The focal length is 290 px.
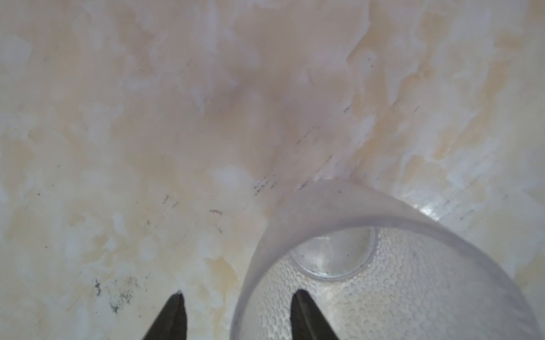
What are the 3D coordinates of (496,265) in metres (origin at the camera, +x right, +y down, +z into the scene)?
(0.102, 0.041, 0.152)

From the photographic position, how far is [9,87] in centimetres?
14.8

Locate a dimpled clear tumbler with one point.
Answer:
(416, 300)

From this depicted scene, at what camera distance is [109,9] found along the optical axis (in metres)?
0.137

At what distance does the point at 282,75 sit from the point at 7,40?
6.25 inches

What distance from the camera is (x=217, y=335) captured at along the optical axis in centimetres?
17.1

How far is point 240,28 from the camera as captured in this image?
0.450 ft

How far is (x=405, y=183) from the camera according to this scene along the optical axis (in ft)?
0.488

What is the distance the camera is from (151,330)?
0.077m

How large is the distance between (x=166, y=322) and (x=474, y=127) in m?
0.147

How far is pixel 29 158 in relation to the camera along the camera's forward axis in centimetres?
15.6

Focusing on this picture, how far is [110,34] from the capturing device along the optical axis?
14.0 centimetres

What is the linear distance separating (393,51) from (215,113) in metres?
0.090

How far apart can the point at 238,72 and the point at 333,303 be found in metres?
0.117

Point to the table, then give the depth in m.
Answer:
[60, 121], 0.151 m

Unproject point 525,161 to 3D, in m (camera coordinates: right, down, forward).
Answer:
(0.112, -0.005, 0.144)
